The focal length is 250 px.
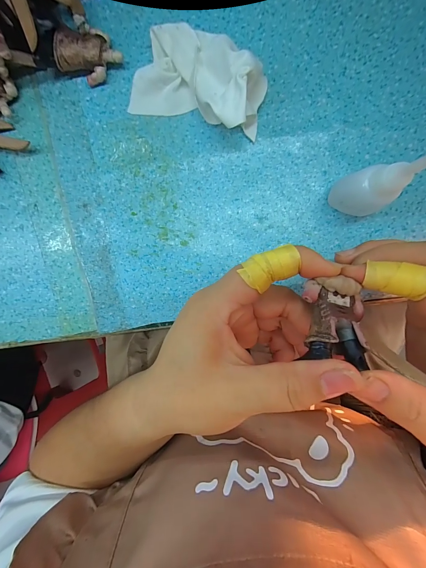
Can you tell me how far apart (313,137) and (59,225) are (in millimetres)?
221

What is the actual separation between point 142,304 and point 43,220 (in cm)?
11.3

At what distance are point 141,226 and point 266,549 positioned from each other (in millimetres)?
219

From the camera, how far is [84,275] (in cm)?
22.4

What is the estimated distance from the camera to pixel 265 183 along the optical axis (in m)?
0.204

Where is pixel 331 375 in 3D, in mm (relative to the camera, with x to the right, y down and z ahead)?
(49, 38, 105)

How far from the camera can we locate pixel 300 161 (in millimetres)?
200

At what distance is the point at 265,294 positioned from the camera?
0.476ft

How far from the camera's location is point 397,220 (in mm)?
198

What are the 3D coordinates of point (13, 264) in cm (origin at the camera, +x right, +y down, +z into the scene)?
(-17.9, -1.7, 22.9)

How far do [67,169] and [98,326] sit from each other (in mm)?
136

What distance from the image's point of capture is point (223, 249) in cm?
21.2

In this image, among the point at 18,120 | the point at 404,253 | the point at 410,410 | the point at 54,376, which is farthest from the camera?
the point at 54,376

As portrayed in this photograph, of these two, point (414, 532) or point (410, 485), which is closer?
point (414, 532)

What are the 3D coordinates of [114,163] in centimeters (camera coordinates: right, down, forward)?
(-8.2, -10.0, 21.2)

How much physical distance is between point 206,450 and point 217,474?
0.068 feet

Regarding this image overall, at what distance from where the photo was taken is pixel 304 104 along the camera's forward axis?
0.638ft

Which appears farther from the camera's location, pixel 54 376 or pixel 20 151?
pixel 54 376

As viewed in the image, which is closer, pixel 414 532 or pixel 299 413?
pixel 414 532

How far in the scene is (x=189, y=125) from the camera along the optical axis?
8.03 inches

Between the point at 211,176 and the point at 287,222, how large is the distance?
0.072m

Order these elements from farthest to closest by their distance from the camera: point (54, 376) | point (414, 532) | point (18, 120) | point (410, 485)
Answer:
point (54, 376), point (18, 120), point (410, 485), point (414, 532)

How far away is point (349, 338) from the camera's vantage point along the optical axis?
0.124 meters
